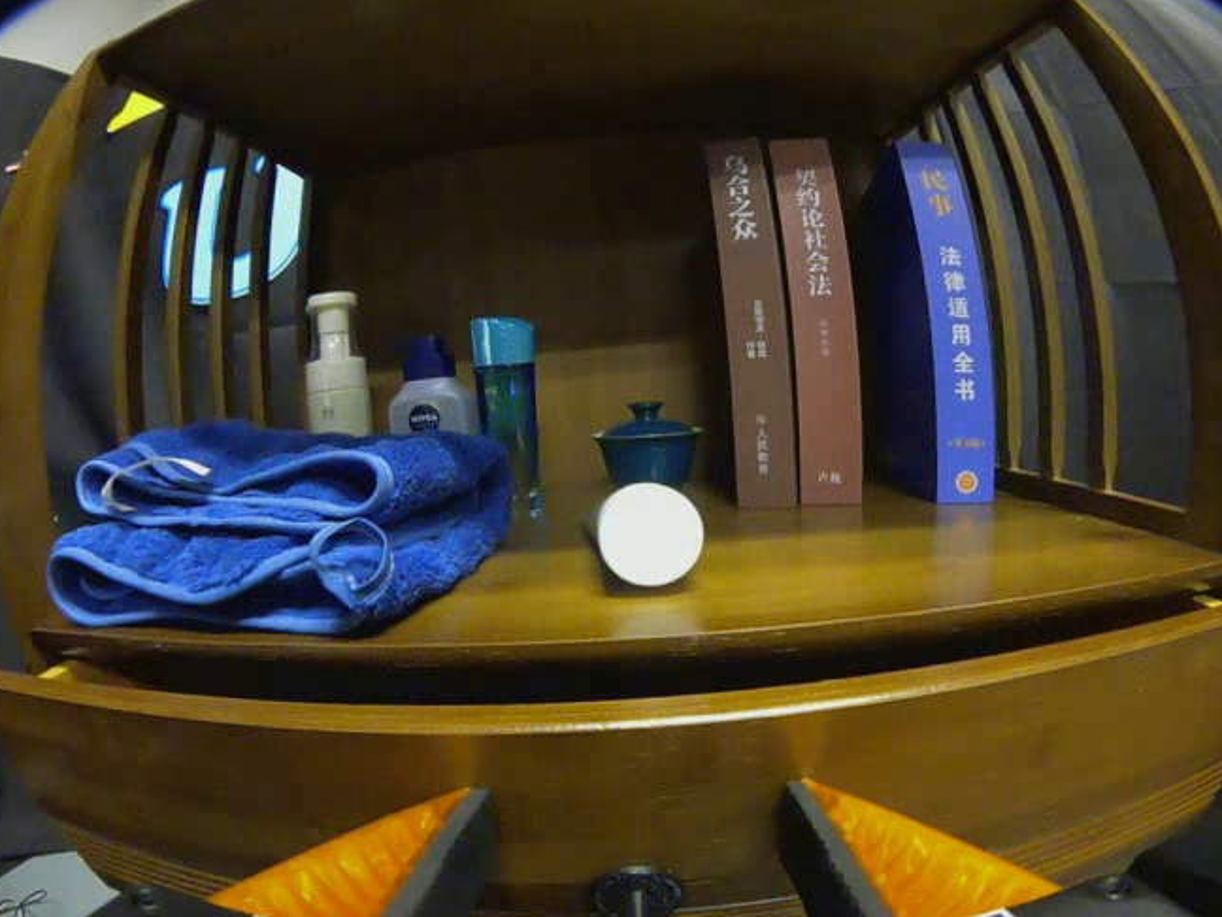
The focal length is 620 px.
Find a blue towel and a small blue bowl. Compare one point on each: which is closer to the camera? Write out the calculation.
Blue towel: pixel (272, 529), depth: about 18.0 cm
Small blue bowl: pixel (649, 448), depth: about 38.1 cm
Depths: 18.0 < 38.1
Closer to the camera: blue towel
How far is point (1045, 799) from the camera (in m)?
0.137
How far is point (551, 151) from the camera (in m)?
0.420
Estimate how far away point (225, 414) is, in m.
0.331
